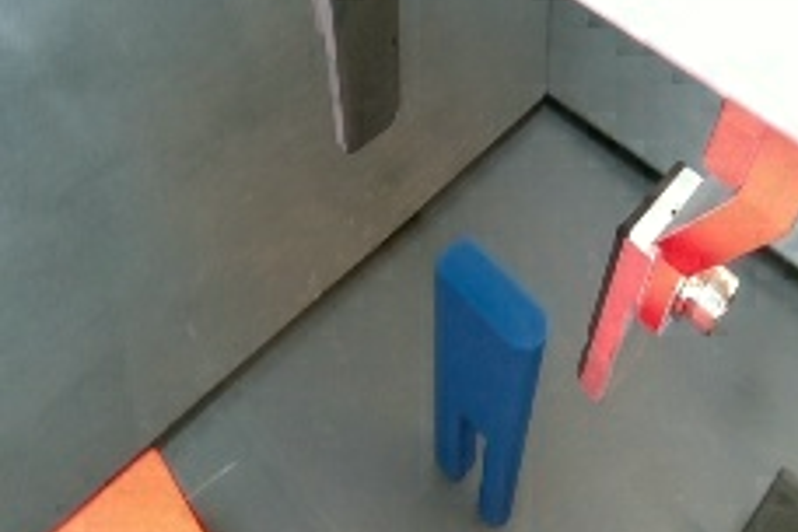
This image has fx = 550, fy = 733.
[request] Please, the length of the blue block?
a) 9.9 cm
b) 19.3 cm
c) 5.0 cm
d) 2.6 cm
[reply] a
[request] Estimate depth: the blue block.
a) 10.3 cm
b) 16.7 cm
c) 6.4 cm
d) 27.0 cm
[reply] b
